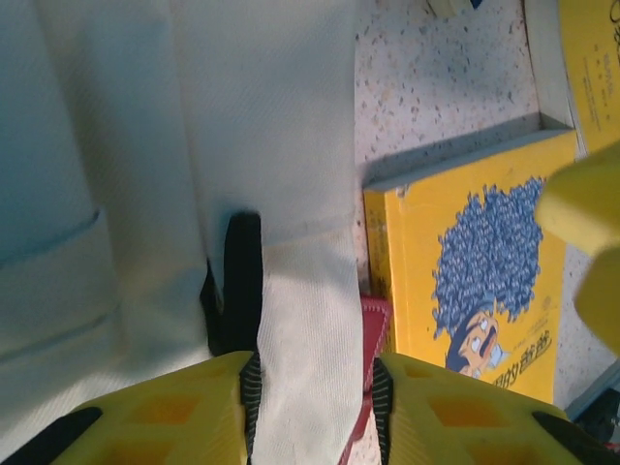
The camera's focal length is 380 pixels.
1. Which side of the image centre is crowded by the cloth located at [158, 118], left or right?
left
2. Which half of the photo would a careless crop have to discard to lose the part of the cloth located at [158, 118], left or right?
left
